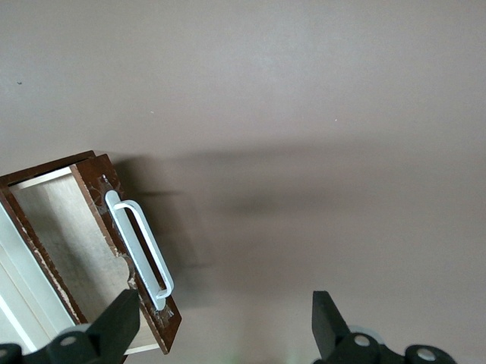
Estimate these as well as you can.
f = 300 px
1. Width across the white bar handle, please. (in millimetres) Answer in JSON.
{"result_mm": 42}
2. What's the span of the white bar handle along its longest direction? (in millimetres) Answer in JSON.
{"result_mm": 182}
